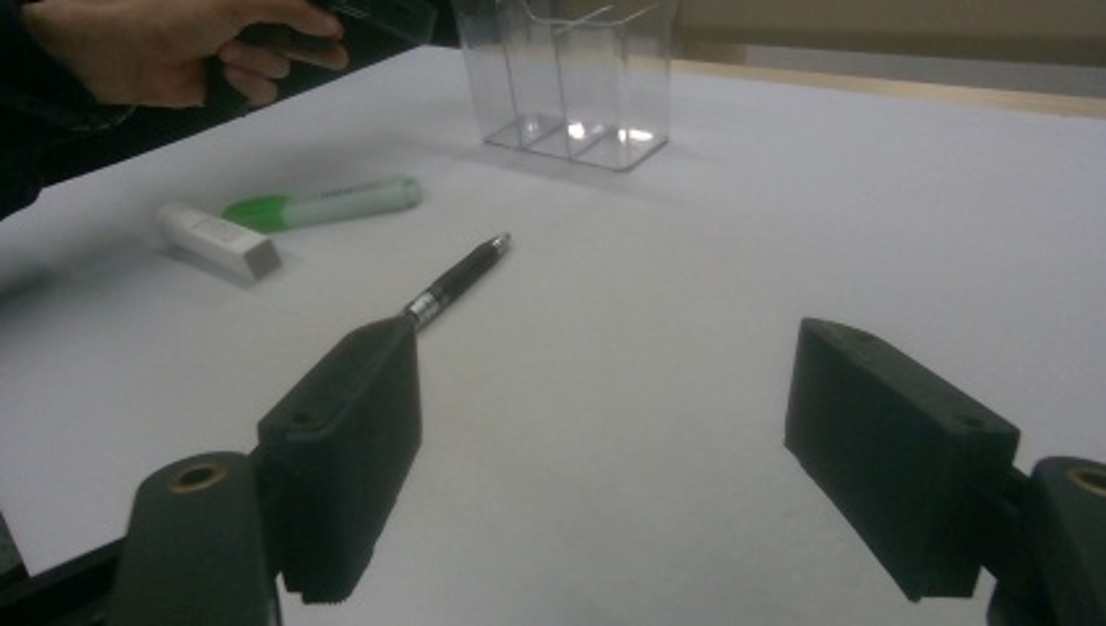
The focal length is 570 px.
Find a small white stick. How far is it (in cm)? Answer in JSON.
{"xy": [220, 241], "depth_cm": 30.2}
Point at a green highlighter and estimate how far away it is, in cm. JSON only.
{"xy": [324, 204], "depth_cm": 34.3}
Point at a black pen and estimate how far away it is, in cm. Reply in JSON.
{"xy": [457, 280], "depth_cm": 26.8}
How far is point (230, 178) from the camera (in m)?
0.419
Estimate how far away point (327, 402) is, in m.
0.071
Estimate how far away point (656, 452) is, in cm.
19.0
